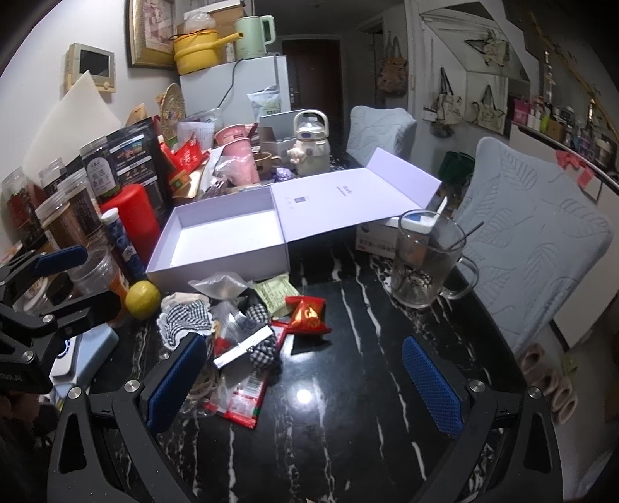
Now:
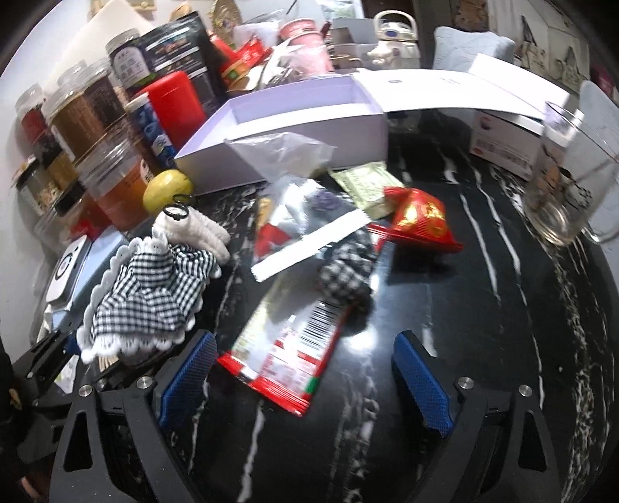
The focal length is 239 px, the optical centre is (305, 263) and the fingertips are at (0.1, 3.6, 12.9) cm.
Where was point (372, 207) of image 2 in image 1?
[279, 310]
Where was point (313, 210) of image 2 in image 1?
[242, 330]
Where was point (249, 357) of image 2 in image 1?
[220, 402]
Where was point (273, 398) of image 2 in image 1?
[237, 420]
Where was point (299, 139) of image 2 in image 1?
[232, 280]
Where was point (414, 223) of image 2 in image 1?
[299, 322]
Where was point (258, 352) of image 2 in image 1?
[224, 399]
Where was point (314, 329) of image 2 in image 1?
[252, 383]
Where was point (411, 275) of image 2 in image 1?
[305, 349]
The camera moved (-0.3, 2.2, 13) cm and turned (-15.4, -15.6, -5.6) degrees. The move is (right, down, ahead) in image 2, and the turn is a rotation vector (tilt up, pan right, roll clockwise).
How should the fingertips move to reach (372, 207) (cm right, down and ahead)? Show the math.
In image 1: (279, 310)
Lens distortion: too large to triangulate
Depth ≈ 17.8 cm
Right of the camera ≈ 5.3 cm
Down from the camera ≈ -4.4 cm
Offset = (right, down, depth) - fingertips = (5.3, -4.4, 17.8) - (0.1, 3.6, 12.9) = (5.2, -8.0, 4.9) cm
Between the fingers? no
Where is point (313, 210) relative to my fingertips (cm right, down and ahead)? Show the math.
In image 1: (242, 330)
Lens distortion: too large to triangulate
Depth ≈ 12.6 cm
Right of the camera = (x - centre x) * depth / focal length = (313 - 305) * 12.6 / 239 = 0.4 cm
Down from the camera = (y - centre y) * depth / focal length = (210 - 263) * 12.6 / 239 = -2.8 cm
Offset = (right, down, depth) - fingertips = (0.4, -2.8, 12.6) - (0.1, 3.6, 12.9) = (0.3, -6.4, -0.3) cm
Between the fingers? no
